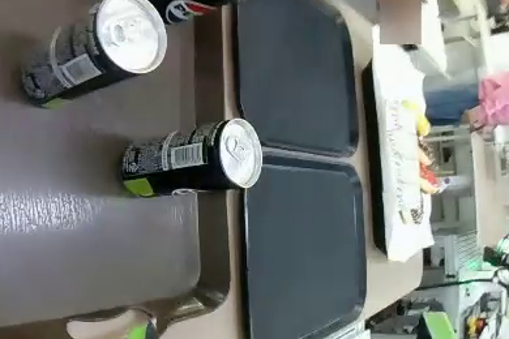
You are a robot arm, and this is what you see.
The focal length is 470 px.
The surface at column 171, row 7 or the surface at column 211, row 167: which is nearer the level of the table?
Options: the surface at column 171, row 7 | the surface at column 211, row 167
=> the surface at column 171, row 7
